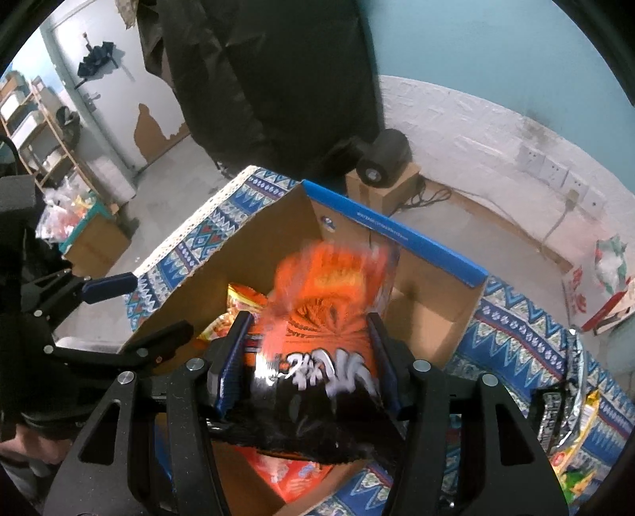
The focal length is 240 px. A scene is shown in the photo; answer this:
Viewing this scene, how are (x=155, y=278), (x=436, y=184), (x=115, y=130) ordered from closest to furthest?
(x=155, y=278) < (x=436, y=184) < (x=115, y=130)

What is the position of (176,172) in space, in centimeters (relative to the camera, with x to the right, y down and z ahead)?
(-97.7, -63.1, 156.6)

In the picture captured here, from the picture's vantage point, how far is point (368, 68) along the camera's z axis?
58.6 cm

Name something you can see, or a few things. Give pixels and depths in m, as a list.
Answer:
- orange-black snack bag [318,318]: 0.095 m
- small box [382,196]: 0.734 m

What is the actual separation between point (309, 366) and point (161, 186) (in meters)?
1.856

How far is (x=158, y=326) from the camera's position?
0.726 ft

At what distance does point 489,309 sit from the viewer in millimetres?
226

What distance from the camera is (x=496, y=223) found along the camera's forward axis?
67.4cm

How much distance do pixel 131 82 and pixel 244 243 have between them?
2368 millimetres

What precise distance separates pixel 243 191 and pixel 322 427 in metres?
0.470

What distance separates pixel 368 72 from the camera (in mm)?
600

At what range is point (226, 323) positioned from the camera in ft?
0.889

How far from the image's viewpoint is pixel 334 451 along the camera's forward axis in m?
0.069

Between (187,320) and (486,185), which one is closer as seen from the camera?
(187,320)

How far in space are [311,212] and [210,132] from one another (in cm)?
52.7

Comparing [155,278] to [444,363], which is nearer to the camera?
[444,363]

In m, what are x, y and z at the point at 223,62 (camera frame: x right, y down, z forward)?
(-0.177, -0.410, 0.374)

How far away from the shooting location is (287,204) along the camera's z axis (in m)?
0.280
